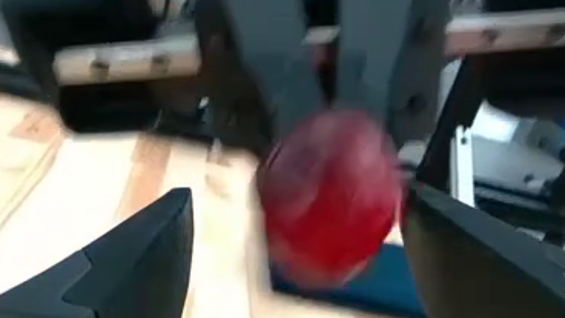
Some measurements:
Is distance camera to the point at (304, 265) smaller than 4 inches?
yes
between the point at (198, 139) and the point at (258, 71) which is further from camera
the point at (198, 139)
distance the point at (198, 139) and the point at (244, 37)
roughly 21 inches
what is distance of the point at (403, 281) to the camera
roughly 19 inches
What's the distance to the point at (231, 284) from the camera position?
roughly 16 inches
Under 16 inches from the camera, the point at (209, 189)?
no
How far apart, point to point, are the point at (209, 189) and the point at (258, 71)?
roughly 17 inches
distance from camera to the point at (244, 37)?
roughly 5 inches
